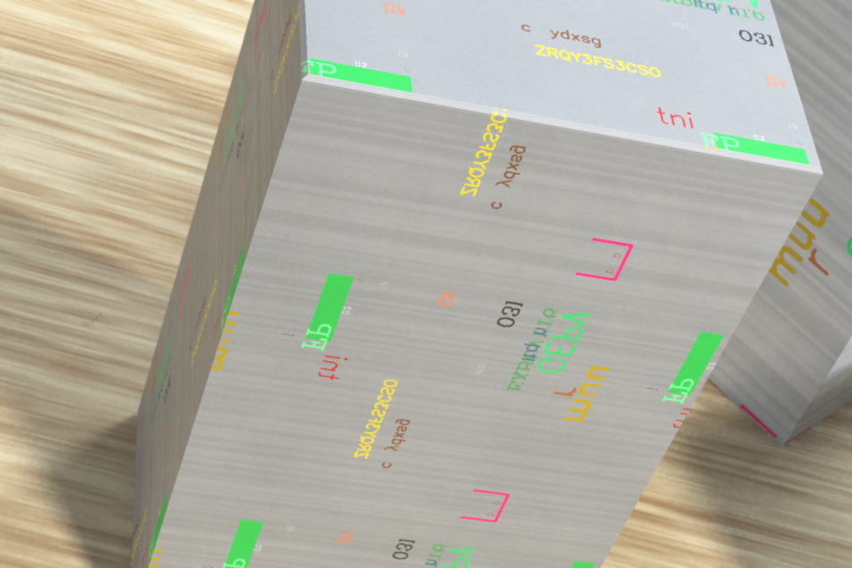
### Which sits further from the lens, pixel <816, 109> or pixel <569, 224>?
pixel <816, 109>

### Which sits further from the lens, pixel <174, 19> or pixel <413, 409>?
pixel <174, 19>

### Please give distance of pixel <816, 109> from pixel <692, 401>. In cm, please. Round it. Leave out the unit.
12

### Give me the range from the camera to pixel <261, 27>. In cm, please. Round it. Leave out the unit.
37

### Estimate how far pixel <569, 224> lies from pixel <174, 19> in the physical scene. In cm, please. Round it. Leave out the unit.
25

### Guess how far pixel <692, 401> is from the lens. In cm, please. Round it. Leave out the unit.
38

### How far does the camera sit from pixel <563, 146>, in cm? Round it. Leave out the unit.
33

### Could you tell me how far apart pixel <563, 146> and pixel <413, 409> really are, in cm? Round it. Leave out the unit.
7

